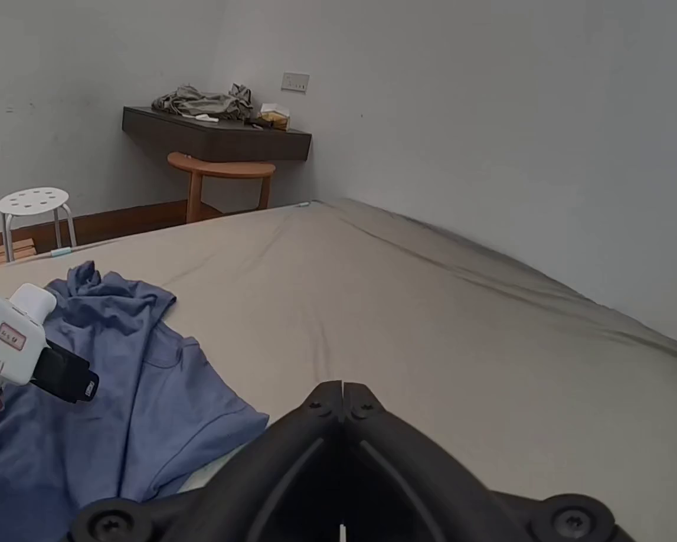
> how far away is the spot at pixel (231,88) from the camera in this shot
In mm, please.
Looks like 1713mm.
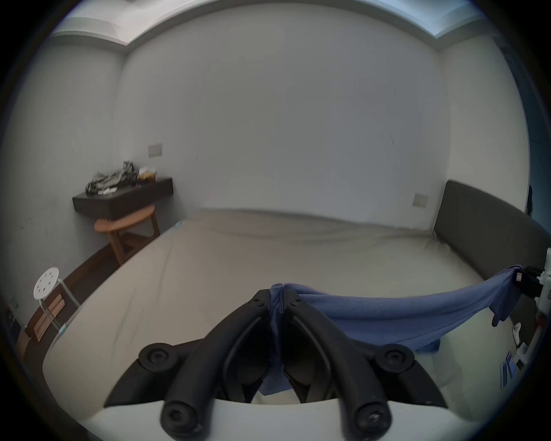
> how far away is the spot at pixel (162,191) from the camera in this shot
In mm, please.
Looks like 1044mm.
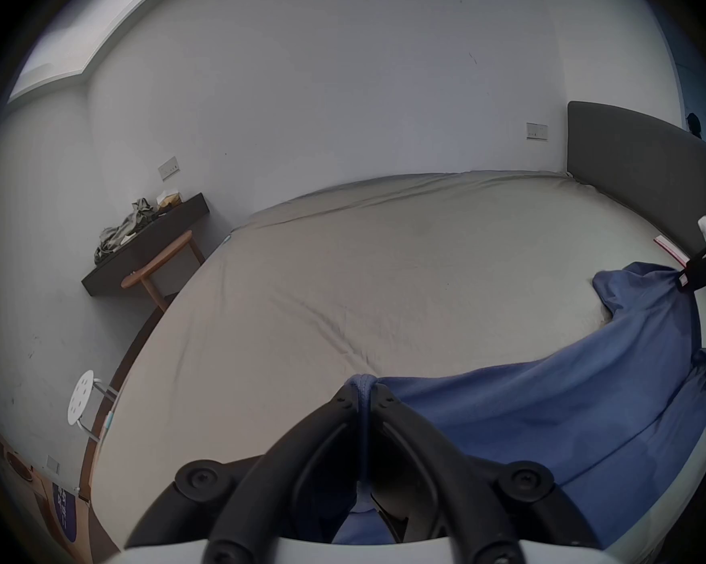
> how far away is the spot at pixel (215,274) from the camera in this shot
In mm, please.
Looks like 684mm.
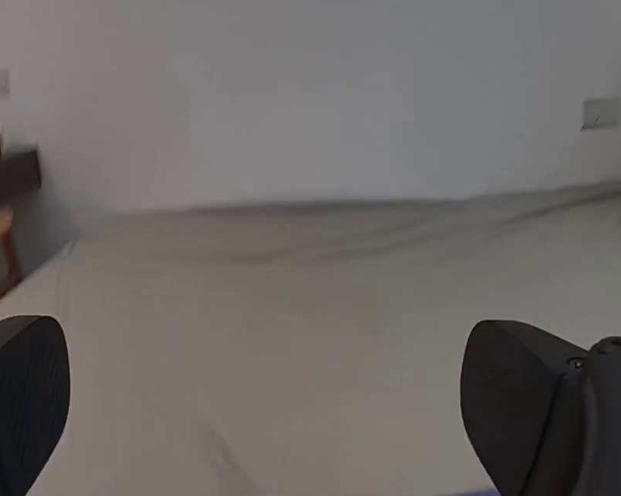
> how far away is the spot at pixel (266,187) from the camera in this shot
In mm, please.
Looks like 1407mm.
